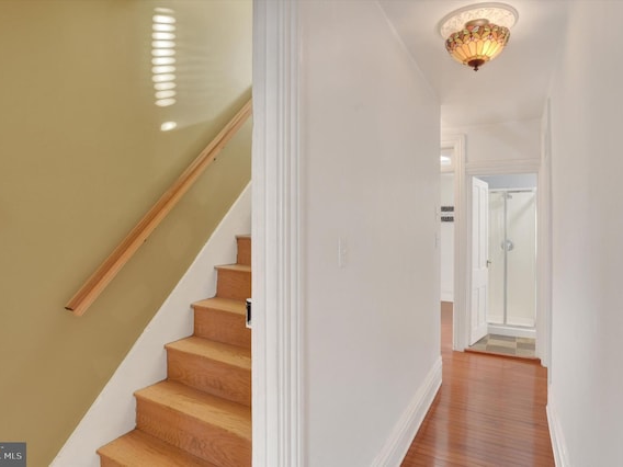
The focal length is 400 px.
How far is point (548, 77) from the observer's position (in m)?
2.97

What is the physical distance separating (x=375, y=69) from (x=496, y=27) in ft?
2.30

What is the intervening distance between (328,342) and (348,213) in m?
0.53

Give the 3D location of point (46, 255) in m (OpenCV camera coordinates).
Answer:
(-1.15, 0.10, 1.69)

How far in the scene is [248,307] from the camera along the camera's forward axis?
1.44 metres

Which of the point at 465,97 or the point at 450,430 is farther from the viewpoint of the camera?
the point at 465,97

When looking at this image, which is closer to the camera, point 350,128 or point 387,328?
point 350,128

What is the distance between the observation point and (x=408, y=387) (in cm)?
257

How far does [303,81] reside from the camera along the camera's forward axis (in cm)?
134

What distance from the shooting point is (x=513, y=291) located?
18.2 ft

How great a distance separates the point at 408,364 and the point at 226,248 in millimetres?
1423

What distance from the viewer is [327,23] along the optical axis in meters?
1.51

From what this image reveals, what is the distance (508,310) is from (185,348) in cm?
482

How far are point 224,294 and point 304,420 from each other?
4.47 ft

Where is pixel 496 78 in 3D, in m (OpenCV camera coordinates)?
(1.40, -1.17, 3.03)

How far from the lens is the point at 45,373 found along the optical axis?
1686mm

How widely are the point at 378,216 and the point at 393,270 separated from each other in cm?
39

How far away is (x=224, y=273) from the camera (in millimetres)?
2543

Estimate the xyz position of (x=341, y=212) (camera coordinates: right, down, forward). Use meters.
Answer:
(0.12, -0.09, 1.60)

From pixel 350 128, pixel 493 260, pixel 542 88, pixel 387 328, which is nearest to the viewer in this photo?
pixel 350 128

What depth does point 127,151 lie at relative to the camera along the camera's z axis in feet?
6.73

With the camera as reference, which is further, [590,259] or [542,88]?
[542,88]

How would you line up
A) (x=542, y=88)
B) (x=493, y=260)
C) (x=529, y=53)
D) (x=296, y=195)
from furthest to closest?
(x=493, y=260) → (x=542, y=88) → (x=529, y=53) → (x=296, y=195)
